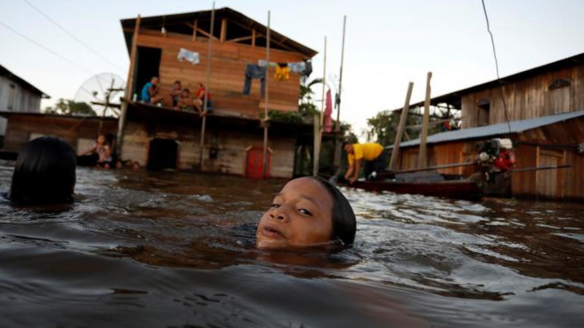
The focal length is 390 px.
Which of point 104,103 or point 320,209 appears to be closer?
point 320,209

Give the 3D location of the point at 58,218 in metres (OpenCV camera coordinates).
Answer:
(-1.44, 0.33, 2.39)

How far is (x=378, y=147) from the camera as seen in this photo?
1186cm

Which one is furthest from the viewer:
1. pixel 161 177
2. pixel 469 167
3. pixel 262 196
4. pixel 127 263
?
pixel 469 167

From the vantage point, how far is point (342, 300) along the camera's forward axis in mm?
1155

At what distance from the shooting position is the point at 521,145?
13570 millimetres

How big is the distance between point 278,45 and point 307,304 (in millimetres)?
16712

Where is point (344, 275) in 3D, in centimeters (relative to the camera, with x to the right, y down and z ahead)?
(21, 44, 152)

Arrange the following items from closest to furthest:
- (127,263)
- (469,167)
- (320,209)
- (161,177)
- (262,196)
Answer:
(127,263), (320,209), (262,196), (161,177), (469,167)

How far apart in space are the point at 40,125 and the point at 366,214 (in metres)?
18.6

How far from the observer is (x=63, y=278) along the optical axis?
113 cm

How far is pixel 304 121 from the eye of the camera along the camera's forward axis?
50.9 ft

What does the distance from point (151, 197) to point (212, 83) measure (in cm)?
1205

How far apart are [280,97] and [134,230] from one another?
48.1 ft

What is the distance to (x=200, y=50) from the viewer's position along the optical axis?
52.0ft

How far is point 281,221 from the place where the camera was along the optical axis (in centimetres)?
207

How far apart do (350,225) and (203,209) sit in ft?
7.05

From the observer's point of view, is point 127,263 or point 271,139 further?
point 271,139

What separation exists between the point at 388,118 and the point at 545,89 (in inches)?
608

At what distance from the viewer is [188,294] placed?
3.49 feet

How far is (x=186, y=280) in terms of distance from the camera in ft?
3.90

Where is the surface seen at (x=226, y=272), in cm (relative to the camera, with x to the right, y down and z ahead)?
(-22, 37, 132)

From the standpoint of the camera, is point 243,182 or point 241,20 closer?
point 243,182
